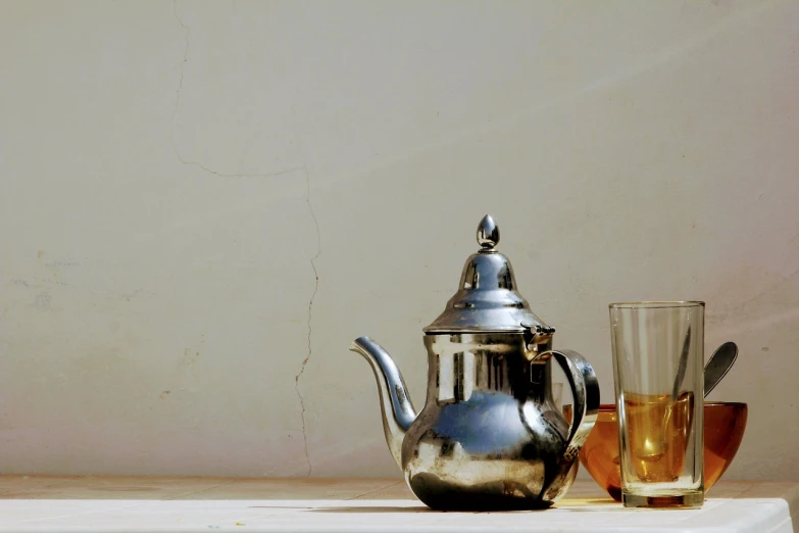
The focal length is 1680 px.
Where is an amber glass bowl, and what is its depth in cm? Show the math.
Position in the image: (714, 444)
Edge pixels: (580, 458), (745, 428)
Apparent size = √((745 − 580)² + (458 − 428)²) = 168 px
Physical size ≈ 11.5 cm
Distance = focal length × physical size ÷ apparent size = 1680 × 11.5 ÷ 168 = 115.0 cm
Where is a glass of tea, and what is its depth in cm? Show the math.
Position in the image: (660, 401)
Edge pixels: (656, 301), (662, 505)
Apparent size = √((662 − 656)² + (505 − 301)²) = 204 px
Physical size ≈ 12.9 cm
Distance = focal length × physical size ÷ apparent size = 1680 × 12.9 ÷ 204 = 106.2 cm
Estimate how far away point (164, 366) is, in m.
1.620
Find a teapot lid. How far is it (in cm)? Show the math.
Position in the image: (486, 293)
Edge pixels: (482, 332), (493, 219)
Apparent size = √((493 − 482)² + (332 − 219)²) = 114 px
Physical size ≈ 7.5 cm
Distance = focal length × physical size ÷ apparent size = 1680 × 7.5 ÷ 114 = 110.5 cm
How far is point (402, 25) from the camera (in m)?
1.588
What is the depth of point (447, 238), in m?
1.553
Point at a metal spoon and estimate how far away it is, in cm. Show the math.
Position in the image: (719, 365)
Edge pixels: (705, 396), (733, 342)
Apparent size = √((733 − 705)² + (396 − 342)²) = 61 px
Physical size ≈ 4.3 cm
Distance = focal length × physical size ÷ apparent size = 1680 × 4.3 ÷ 61 = 118.4 cm
